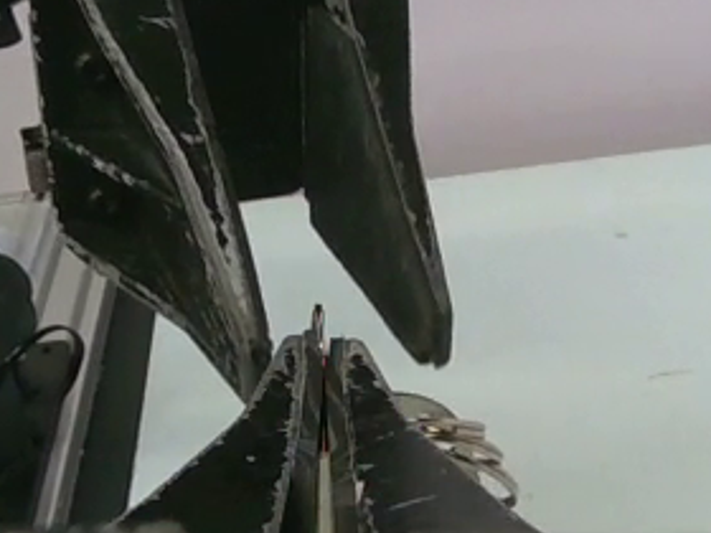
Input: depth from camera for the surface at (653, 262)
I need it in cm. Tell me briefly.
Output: 66.6 centimetres.
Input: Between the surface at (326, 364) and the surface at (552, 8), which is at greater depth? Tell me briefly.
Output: It's the surface at (552, 8).
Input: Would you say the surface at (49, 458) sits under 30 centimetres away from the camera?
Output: no
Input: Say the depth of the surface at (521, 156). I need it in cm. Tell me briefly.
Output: It's 81.3 centimetres away.
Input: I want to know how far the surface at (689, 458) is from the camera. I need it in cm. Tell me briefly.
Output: 53.2 centimetres from the camera.
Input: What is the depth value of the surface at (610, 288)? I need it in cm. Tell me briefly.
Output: Close to 64.8 centimetres.
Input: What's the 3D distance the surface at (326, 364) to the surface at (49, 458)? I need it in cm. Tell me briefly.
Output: Approximately 48.7 centimetres.
